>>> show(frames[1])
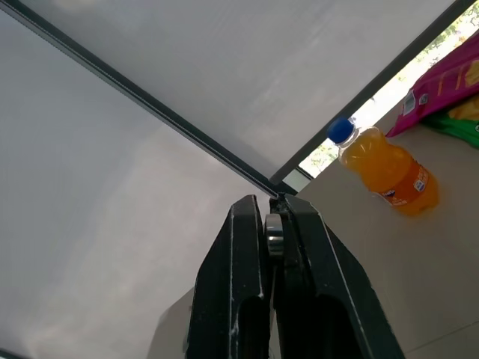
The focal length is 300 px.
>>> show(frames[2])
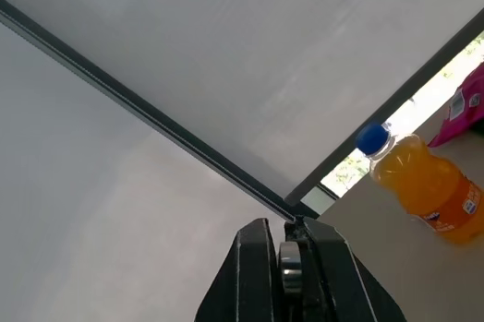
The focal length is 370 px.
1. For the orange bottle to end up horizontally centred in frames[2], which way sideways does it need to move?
Left.
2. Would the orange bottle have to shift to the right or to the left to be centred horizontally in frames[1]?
Left.
